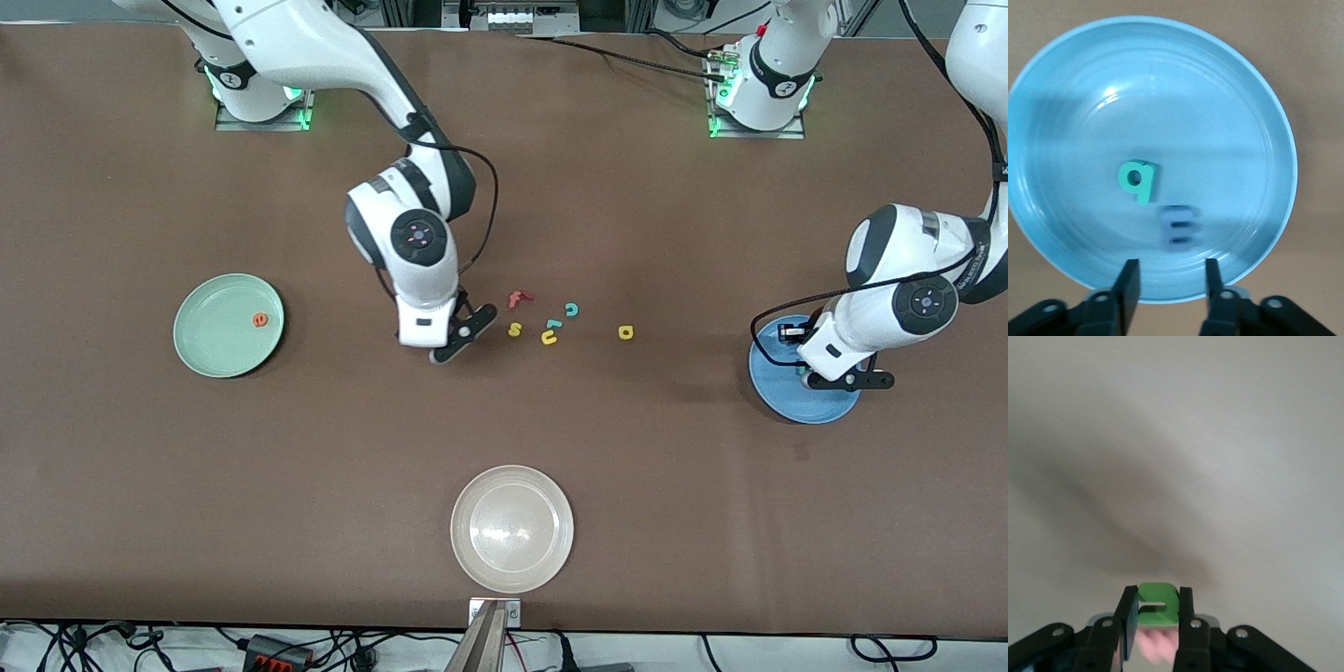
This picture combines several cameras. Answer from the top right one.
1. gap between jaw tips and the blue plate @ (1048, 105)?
13.5 centimeters
